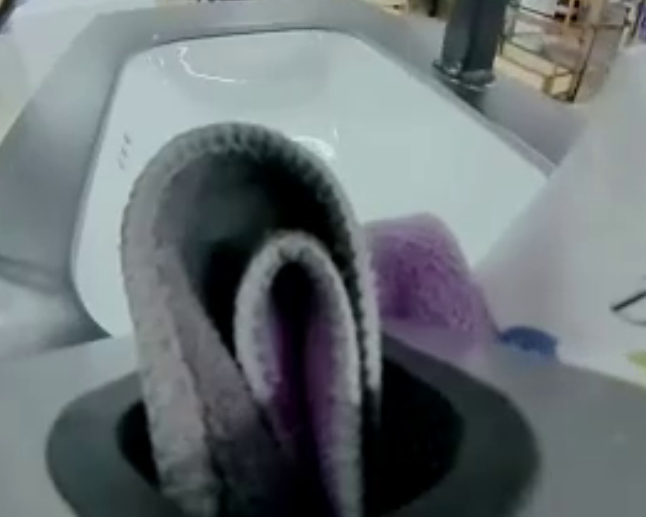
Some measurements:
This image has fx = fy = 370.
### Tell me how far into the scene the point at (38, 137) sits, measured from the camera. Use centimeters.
24.5 centimeters.

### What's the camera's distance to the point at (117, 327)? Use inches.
6.2 inches.

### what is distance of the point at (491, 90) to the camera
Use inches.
13.6 inches.

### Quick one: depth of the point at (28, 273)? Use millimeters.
170 millimeters.

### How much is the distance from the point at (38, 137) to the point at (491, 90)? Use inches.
17.0 inches.

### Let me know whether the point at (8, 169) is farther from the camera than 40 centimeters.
No.

